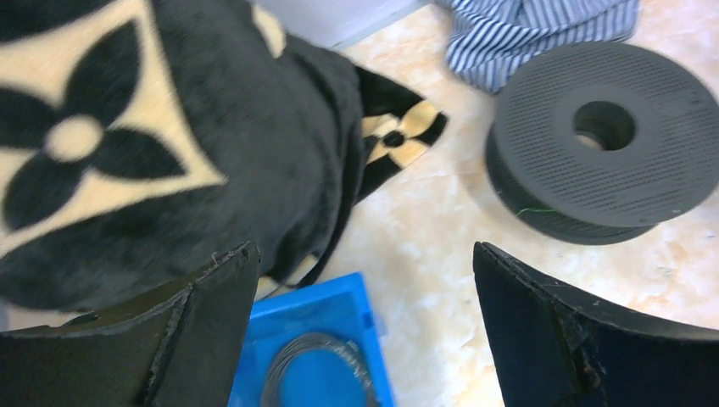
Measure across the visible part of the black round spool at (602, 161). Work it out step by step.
Real size ~ 20.4 cm
Edge pixels: (602, 42), (602, 243)
Size in the image = 243 - 42 = 201 px
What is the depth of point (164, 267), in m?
0.25
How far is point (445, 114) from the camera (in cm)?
42.0
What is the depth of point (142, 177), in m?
0.20
